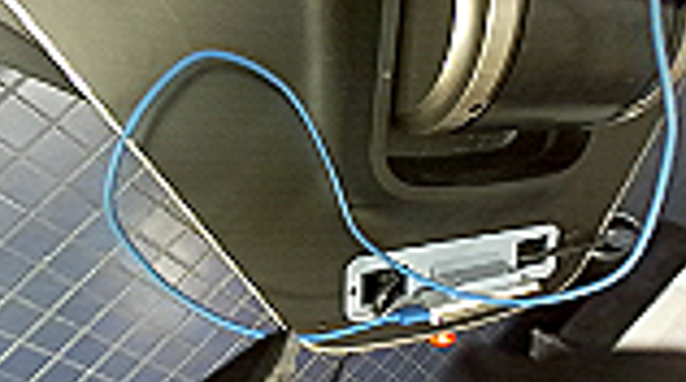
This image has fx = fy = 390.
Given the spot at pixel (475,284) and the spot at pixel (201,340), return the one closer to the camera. The spot at pixel (475,284)
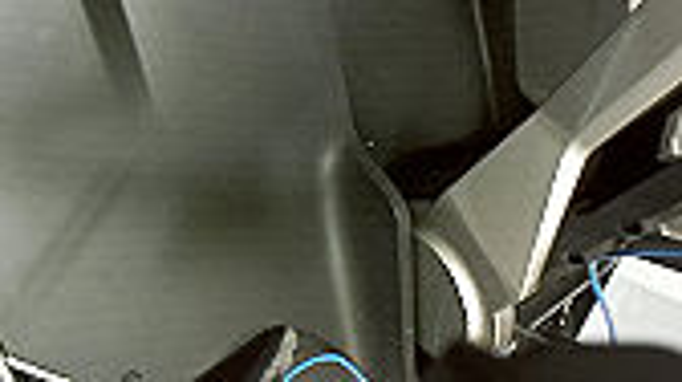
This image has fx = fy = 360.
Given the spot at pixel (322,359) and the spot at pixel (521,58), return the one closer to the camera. The spot at pixel (322,359)
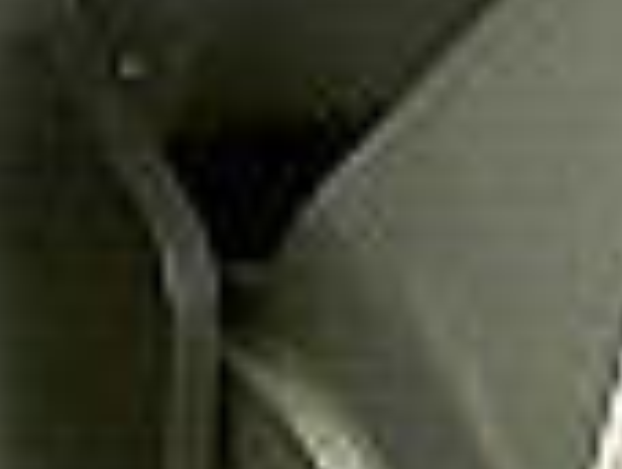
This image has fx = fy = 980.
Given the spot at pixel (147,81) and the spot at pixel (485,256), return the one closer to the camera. The spot at pixel (485,256)
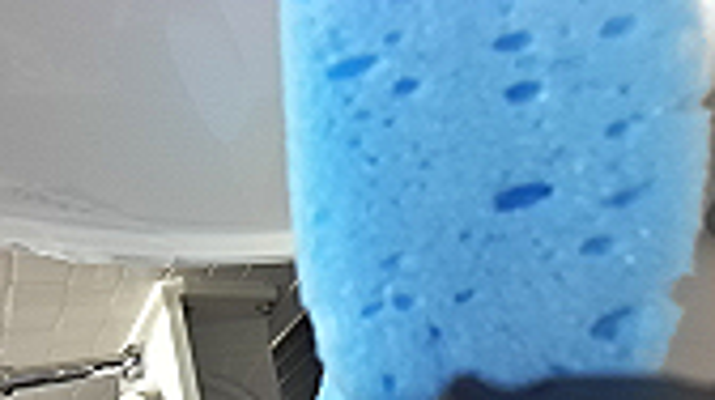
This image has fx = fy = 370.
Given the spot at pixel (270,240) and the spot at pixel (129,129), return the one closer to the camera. The spot at pixel (129,129)
